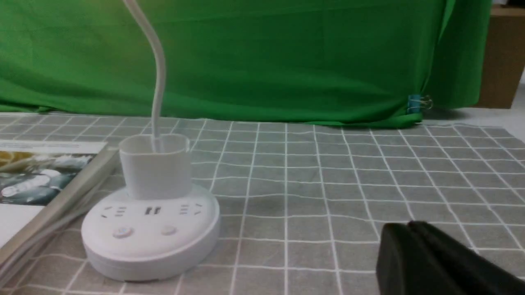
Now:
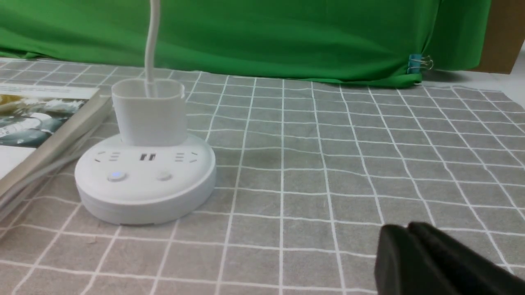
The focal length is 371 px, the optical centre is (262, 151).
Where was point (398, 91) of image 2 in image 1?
[399, 132]
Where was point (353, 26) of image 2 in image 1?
[351, 70]
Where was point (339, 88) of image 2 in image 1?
[341, 130]
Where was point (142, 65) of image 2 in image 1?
[149, 116]
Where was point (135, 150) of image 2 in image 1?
[140, 204]
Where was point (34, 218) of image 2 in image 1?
[40, 278]
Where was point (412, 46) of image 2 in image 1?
[410, 88]
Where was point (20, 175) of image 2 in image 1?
[29, 234]
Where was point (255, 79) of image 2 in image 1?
[258, 124]
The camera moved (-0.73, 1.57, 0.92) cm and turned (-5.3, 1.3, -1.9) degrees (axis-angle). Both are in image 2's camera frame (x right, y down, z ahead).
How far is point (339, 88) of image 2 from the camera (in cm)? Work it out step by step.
In image 1: (341, 130)
Lens distortion: small
Without the rotation = (341, 130) rotated by (5.3, -1.3, 1.9) degrees = (334, 98)
Parallax in y = 98 − 88 = 10 px
Pixels from centre = 98 − 151 = -53 px
Depth = (focal length × move down − pixels from centre × move ahead) / parallax = (371 × 1.57 − (-53) × 0.92) / 10 = (582.47 − (-48.76)) / 10 = 631.23 / 10 = 63.1 cm
